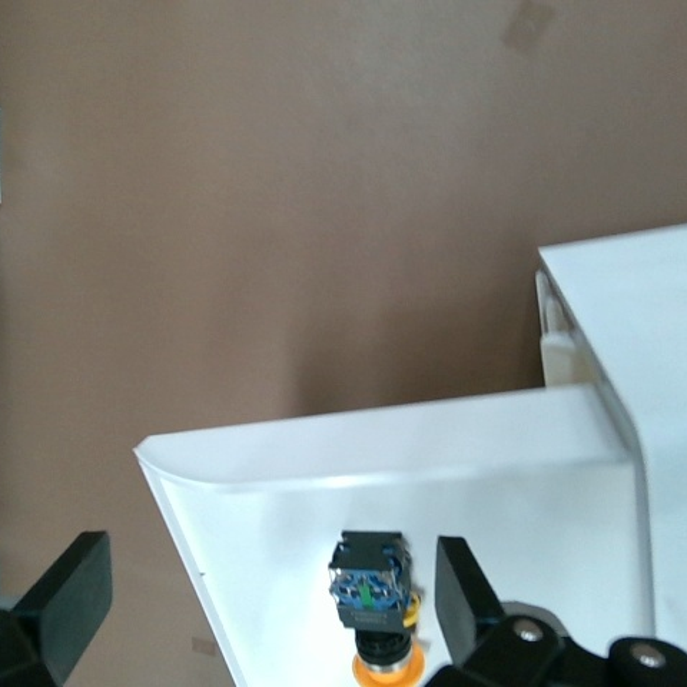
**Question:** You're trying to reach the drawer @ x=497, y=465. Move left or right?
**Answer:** right

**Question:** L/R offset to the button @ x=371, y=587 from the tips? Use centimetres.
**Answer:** 4.0 centimetres to the right

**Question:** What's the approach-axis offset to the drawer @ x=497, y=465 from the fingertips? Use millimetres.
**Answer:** 34 millimetres

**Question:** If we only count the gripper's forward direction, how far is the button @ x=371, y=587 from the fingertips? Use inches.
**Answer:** 4.0 inches

